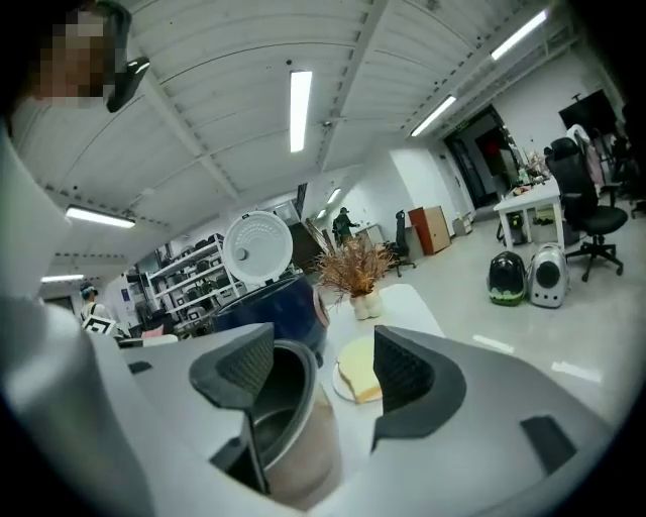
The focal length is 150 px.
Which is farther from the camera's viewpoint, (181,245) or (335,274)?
(181,245)

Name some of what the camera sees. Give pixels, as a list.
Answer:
- pot (293,429)

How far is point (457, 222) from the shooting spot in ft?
9.100

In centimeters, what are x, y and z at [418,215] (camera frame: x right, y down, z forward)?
(190.3, -73.5, 267.9)

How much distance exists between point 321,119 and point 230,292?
10.868 ft

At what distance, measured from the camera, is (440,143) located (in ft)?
9.795

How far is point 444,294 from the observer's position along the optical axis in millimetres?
1420

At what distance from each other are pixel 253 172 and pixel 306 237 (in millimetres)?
4128

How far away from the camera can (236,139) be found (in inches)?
65.17

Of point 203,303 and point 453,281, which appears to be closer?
point 453,281

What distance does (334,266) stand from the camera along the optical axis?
15.96 inches

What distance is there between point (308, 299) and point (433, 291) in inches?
75.03

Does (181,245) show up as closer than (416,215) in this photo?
No

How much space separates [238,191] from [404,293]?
139.33 inches

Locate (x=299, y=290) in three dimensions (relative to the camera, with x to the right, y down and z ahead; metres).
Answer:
(-0.050, 0.081, 0.322)

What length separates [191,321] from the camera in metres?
2.299

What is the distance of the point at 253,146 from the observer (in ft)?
6.400

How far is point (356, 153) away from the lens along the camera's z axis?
3.265m
